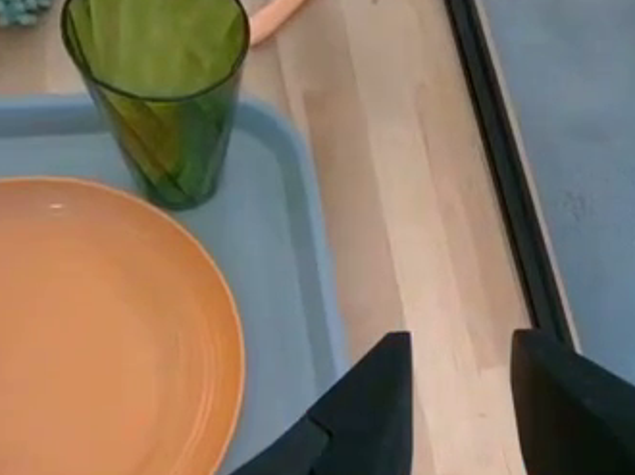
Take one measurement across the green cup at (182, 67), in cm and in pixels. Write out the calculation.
Physical size: about 8.9 cm
Endpoints: (102, 111), (249, 31)
Apparent size = sqrt((249 - 102)^2 + (111 - 31)^2) = 167 px
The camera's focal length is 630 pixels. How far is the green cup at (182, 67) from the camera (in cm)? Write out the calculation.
Distance = focal length * physical size / apparent size = 630 * 8.9 / 167 = 33.6 cm
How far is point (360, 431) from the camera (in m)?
0.070
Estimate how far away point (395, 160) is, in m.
0.507
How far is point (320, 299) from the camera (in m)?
0.434
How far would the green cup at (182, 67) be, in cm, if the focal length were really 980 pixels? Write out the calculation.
Distance = focal length * physical size / apparent size = 980 * 8.9 / 167 = 52.2 cm
